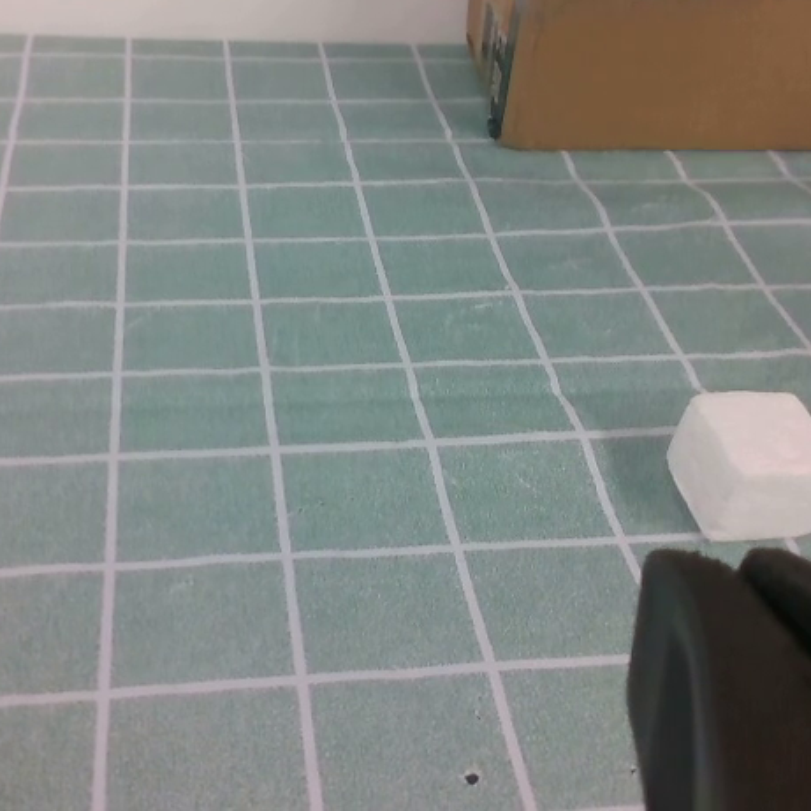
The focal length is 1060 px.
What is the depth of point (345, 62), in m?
0.53
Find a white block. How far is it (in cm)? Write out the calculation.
Location: (752, 465)
Endpoints: (755, 393), (755, 539)
Size in pixels = 539 - 393 = 146 px
Actual size ≈ 4.2 cm
Distance from the camera = focal length · actual size / size in pixels = 1060 · 4.2 / 146 = 30.5 cm
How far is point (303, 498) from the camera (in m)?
0.31
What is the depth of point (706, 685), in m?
0.08
